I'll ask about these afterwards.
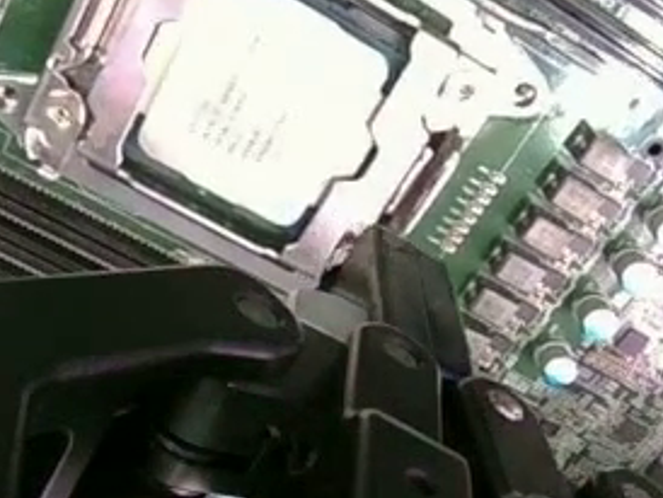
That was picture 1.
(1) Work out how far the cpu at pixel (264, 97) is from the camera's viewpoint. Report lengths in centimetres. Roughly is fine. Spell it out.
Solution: Twenty centimetres
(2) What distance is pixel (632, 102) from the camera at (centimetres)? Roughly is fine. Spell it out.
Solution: Twenty-one centimetres
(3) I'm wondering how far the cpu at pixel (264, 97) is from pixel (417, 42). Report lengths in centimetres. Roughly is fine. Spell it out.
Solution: Three centimetres
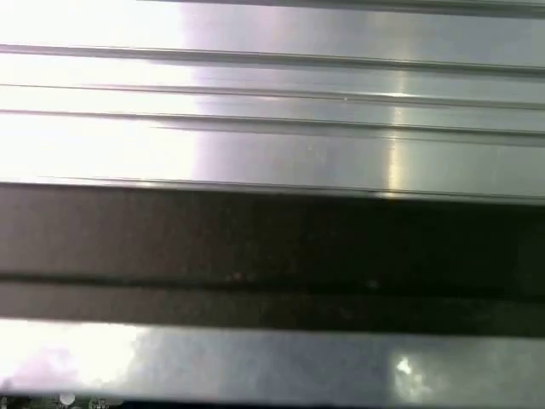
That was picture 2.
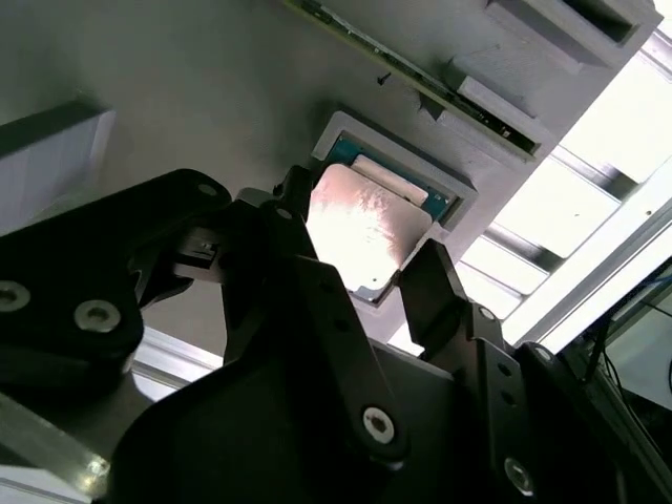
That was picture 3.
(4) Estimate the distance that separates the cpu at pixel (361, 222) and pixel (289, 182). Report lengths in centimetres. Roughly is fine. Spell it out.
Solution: Three centimetres
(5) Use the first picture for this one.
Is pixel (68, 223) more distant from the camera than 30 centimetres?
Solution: No
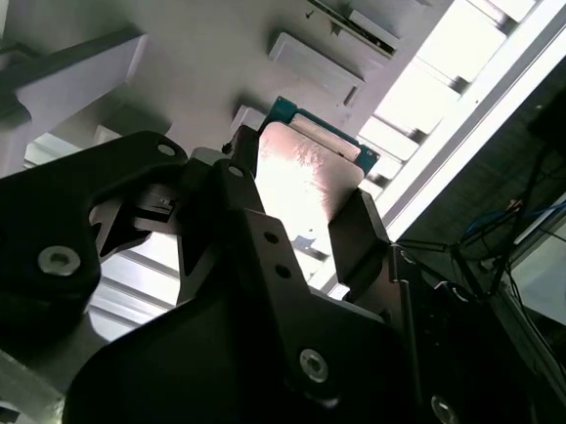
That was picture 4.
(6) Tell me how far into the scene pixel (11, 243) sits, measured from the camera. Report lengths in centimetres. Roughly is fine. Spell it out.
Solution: Six centimetres
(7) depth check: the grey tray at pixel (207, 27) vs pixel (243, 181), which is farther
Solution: The grey tray at pixel (207, 27)
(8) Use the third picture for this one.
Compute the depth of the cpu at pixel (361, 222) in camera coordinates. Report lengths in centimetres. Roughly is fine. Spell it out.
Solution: Fifteen centimetres
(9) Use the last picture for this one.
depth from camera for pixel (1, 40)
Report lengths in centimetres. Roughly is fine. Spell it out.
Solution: Twenty-three centimetres
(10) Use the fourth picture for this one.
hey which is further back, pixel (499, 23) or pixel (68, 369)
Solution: Pixel (499, 23)
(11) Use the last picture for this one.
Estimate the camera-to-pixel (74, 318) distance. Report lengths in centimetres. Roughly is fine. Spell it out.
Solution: Seven centimetres
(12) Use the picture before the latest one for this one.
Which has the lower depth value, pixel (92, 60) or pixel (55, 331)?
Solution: Pixel (55, 331)
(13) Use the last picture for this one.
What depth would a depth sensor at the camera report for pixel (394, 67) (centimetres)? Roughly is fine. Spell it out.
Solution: Twenty-three centimetres
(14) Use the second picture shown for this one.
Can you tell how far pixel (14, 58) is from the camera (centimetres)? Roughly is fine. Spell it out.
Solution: Twenty centimetres
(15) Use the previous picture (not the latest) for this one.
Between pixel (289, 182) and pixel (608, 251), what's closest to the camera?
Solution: Pixel (289, 182)
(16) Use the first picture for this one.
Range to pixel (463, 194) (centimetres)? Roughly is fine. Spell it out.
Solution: Twenty-two centimetres
